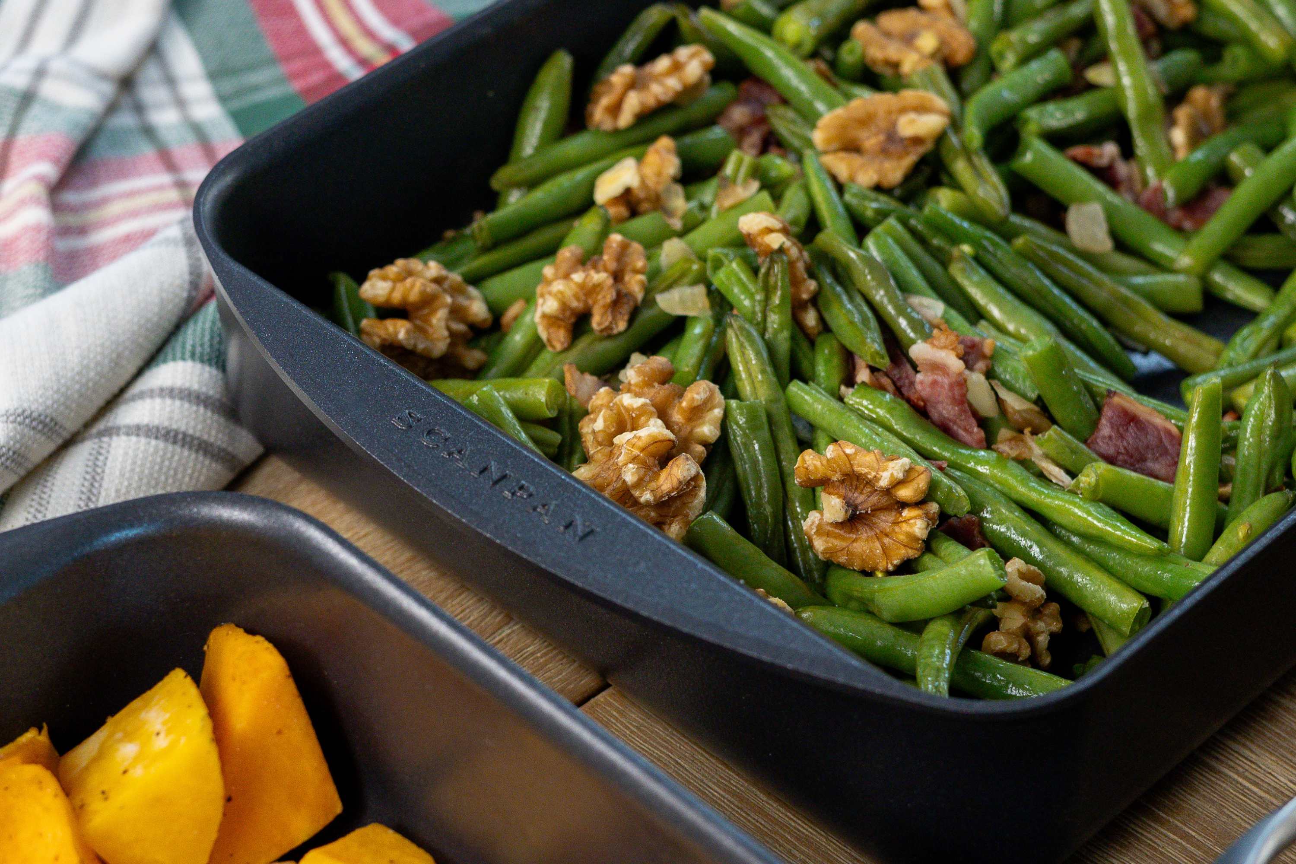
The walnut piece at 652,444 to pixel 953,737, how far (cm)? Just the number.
9
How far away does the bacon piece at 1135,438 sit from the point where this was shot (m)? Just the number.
0.39
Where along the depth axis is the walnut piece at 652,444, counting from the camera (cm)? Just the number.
37
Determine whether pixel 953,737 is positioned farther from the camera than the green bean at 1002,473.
no
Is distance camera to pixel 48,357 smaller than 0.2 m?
no
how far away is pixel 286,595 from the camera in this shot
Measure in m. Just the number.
0.35
